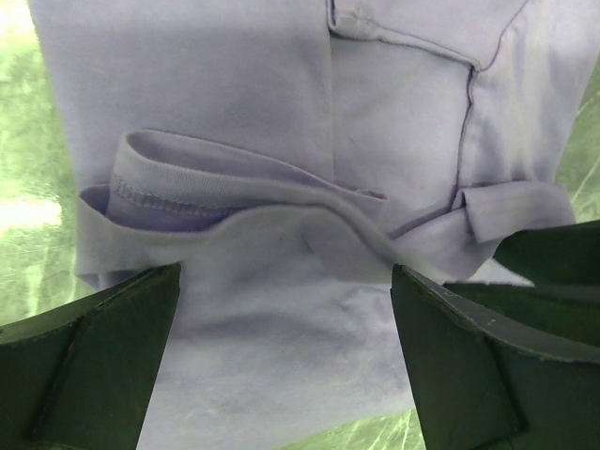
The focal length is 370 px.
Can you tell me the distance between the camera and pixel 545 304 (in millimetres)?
141

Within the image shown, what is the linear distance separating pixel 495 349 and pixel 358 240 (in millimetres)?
108

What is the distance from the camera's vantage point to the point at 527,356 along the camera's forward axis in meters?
0.06

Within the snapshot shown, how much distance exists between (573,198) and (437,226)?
0.464ft

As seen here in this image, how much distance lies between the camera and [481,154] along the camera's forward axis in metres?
0.21

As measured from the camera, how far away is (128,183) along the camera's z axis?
5.22 inches

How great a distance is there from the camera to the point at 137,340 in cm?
11.1

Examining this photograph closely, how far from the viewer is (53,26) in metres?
0.12

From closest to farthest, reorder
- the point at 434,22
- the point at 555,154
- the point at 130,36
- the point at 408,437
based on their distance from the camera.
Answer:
the point at 130,36, the point at 434,22, the point at 555,154, the point at 408,437

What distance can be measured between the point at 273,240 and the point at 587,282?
0.17 metres

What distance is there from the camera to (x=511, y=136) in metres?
0.22

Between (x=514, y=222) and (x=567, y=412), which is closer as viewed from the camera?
(x=567, y=412)

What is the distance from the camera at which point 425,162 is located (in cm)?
19.9

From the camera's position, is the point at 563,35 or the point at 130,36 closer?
the point at 130,36

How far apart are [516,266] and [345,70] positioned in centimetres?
15.1

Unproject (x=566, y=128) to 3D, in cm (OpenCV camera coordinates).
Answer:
(17.1, -6.2, 23.4)

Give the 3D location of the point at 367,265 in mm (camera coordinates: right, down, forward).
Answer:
(34, 20, 184)

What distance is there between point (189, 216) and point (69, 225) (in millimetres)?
47

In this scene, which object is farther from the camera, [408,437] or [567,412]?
[408,437]

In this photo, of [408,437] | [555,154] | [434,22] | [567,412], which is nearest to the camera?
[567,412]

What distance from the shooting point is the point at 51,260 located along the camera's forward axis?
5.65 inches

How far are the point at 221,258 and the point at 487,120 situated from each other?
164mm

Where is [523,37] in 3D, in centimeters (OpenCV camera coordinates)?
(11.8, -10.0, 19.3)
